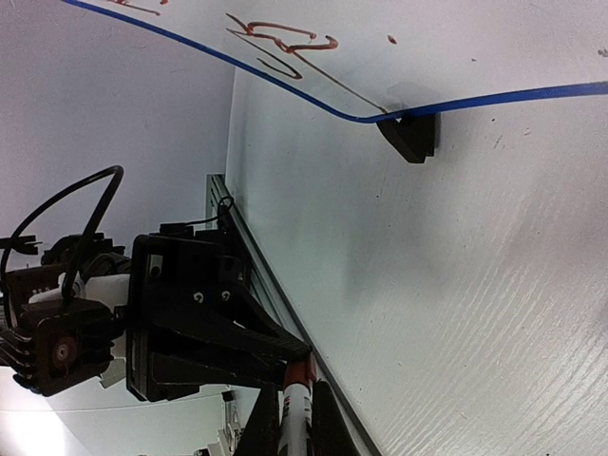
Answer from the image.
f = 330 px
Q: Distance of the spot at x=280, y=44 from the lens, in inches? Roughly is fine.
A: I'd say 5 inches.
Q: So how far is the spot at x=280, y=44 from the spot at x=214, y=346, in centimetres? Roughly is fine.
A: I get 15 centimetres.
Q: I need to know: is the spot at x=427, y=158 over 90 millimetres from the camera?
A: yes
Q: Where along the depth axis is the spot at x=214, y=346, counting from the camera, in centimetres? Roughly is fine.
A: Depth: 16 centimetres.
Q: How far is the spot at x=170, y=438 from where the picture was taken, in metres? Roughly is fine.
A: Maybe 1.86 metres.
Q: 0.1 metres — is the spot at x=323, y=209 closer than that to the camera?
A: no
